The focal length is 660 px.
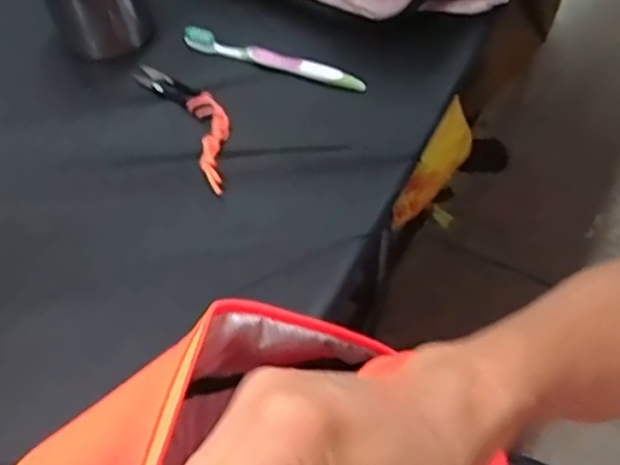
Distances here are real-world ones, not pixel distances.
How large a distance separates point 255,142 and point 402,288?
2.372 ft

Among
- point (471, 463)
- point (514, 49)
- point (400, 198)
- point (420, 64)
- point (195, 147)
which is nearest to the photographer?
point (471, 463)

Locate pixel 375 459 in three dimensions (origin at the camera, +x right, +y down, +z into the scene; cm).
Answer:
(2.0, 6.8, 19.8)

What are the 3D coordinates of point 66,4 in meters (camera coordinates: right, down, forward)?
(-0.226, -0.211, 0.614)

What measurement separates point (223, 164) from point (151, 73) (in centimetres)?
14.2

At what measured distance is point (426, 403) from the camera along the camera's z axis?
22.5 centimetres

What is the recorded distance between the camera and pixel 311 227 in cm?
53.1

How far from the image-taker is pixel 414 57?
654 millimetres

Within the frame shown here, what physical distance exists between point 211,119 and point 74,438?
1.295 feet

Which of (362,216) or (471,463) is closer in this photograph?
(471,463)

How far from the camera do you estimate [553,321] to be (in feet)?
0.91

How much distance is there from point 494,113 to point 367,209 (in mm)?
1104

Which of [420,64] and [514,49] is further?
[514,49]

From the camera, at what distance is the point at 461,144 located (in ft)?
2.88

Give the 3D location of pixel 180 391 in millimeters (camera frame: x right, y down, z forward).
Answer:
(-56, 68, 286)

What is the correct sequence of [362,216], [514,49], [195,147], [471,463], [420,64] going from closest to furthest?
[471,463]
[362,216]
[195,147]
[420,64]
[514,49]

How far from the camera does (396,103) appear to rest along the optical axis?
63.0cm

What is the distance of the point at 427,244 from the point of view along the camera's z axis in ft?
4.35

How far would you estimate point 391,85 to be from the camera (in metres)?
0.63

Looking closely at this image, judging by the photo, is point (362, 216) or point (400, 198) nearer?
point (362, 216)

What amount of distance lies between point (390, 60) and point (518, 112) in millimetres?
964

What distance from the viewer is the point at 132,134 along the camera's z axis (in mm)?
618

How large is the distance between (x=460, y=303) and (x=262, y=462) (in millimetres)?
1237
